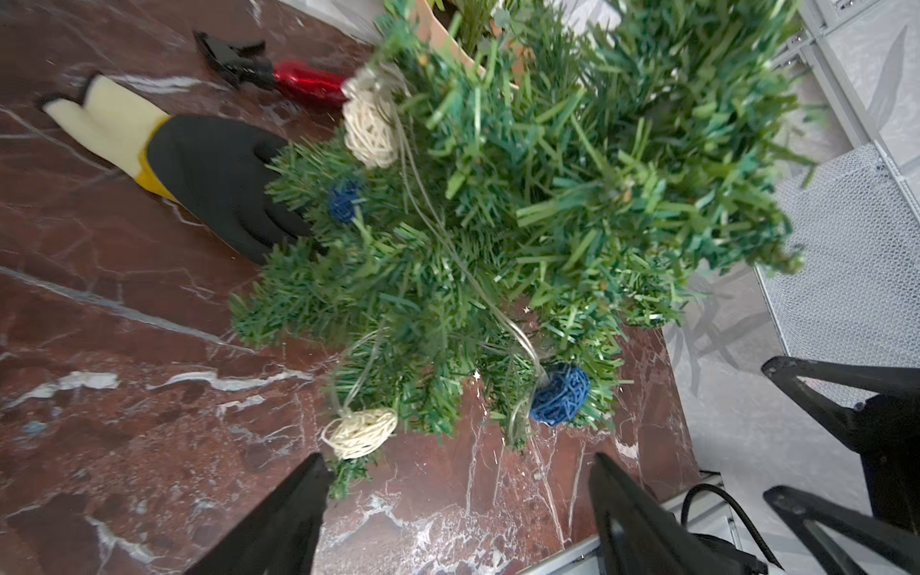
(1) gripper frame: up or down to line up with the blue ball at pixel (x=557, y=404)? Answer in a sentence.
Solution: Move down.
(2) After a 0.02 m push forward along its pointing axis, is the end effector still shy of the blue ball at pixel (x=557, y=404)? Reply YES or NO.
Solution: YES
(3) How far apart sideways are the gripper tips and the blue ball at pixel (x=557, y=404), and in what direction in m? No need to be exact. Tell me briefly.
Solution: 0.04 m right or so.
